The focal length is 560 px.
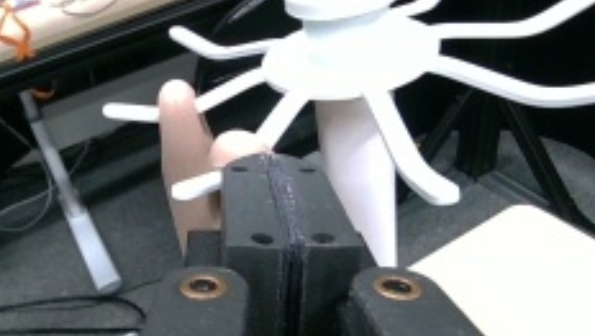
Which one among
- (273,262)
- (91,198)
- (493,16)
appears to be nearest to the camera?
(273,262)

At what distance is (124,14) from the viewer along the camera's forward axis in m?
1.091

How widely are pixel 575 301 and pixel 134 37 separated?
0.772 metres

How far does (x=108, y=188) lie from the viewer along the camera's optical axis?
1.858m

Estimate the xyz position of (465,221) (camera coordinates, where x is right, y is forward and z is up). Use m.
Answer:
(0.459, 1.605, -0.152)

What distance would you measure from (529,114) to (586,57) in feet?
0.874

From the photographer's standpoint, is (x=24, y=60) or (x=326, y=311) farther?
(x=24, y=60)

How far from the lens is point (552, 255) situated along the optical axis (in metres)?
0.636

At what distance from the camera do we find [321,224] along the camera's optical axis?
9.3cm

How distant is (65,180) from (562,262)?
1.422 metres

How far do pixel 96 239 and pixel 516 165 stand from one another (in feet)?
4.205

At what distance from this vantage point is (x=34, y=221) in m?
1.733

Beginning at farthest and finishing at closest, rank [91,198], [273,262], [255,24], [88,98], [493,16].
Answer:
[91,198] > [88,98] > [493,16] > [255,24] > [273,262]

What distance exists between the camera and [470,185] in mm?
1722

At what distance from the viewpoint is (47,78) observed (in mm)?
913

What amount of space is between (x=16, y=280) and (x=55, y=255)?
133 mm

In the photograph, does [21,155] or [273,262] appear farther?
[21,155]

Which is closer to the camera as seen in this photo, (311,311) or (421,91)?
(311,311)

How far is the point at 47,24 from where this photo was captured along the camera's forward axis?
1.038m

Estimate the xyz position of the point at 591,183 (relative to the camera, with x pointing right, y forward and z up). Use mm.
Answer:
(827, 1690, -47)

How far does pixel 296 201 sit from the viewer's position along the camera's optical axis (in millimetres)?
101

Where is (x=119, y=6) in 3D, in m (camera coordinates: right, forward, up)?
(-0.355, 1.090, 0.321)

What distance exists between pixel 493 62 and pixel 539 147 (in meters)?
0.252
